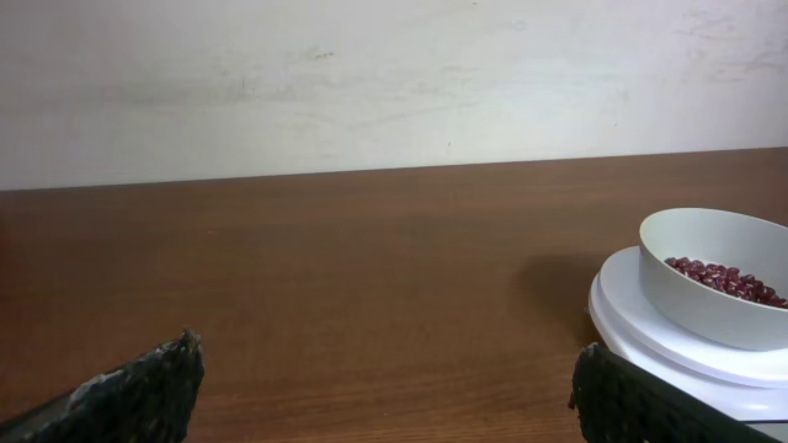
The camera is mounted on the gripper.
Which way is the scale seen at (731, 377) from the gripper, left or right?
right
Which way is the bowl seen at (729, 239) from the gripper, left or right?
right
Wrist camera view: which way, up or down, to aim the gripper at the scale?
down
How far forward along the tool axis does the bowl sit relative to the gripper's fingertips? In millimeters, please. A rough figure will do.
205
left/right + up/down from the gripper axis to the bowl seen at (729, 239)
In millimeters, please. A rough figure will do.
265 right; 77 down
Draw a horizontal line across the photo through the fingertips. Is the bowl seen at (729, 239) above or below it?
above
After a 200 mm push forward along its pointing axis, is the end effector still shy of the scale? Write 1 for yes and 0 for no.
0
